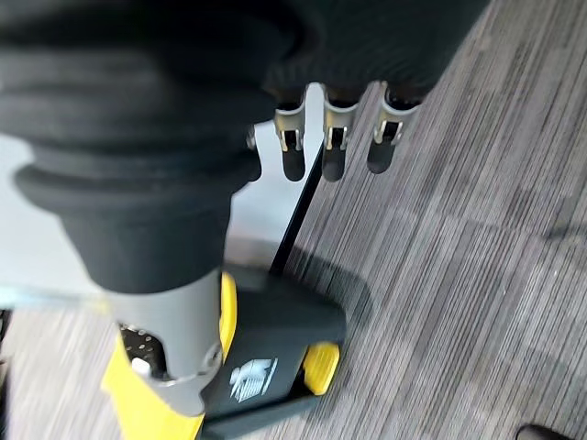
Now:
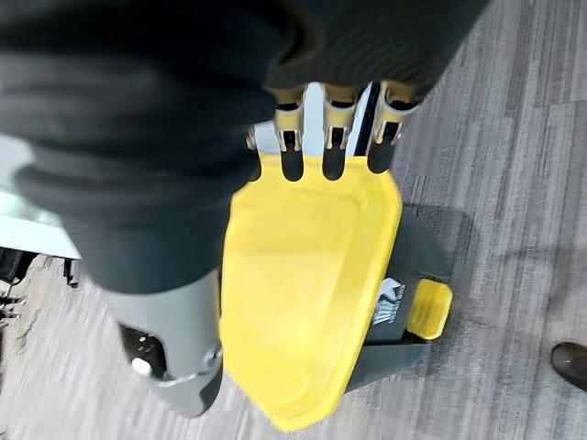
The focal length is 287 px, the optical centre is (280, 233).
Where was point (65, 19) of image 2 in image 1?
on the gripper
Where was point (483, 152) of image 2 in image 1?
[390, 240]
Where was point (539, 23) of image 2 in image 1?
[467, 126]
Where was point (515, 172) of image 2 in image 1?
[408, 267]
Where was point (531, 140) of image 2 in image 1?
[427, 242]
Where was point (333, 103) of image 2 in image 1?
on the gripper
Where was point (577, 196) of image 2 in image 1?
[447, 305]
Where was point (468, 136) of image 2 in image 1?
[382, 219]
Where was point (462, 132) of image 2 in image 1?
[379, 214]
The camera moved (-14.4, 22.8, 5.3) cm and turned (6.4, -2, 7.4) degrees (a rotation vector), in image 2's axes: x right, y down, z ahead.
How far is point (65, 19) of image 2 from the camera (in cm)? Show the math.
Same point in image 1: it moves with the camera, so can't triangulate
Depth by eye: about 4.0 cm
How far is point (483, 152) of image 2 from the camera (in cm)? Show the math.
Same point in image 1: (390, 240)
Lens distortion: small
Without the rotation = (390, 240) rotated by (-6.4, 2, -7.4) degrees = (404, 257)
Parallax in y = 257 - 152 = 105 px
Pixels from centre = 257 - 233 = 24 px
Depth = (focal length * move down - pixels from centre * move ahead) / parallax = (287 * 22.8 - 24 * 5.3) / 105 = (6543.6 - 127.2) / 105 = 6416.4 / 105 = 61.1 cm
